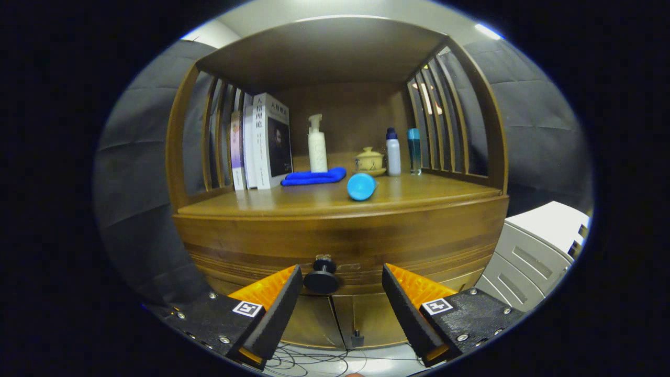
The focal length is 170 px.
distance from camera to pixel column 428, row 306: 0.063 metres.
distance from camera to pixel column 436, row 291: 0.083 metres.
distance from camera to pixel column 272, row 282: 0.111 metres.
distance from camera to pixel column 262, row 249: 0.191 metres.
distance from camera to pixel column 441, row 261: 0.185 metres.
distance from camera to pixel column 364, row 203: 0.191 metres.
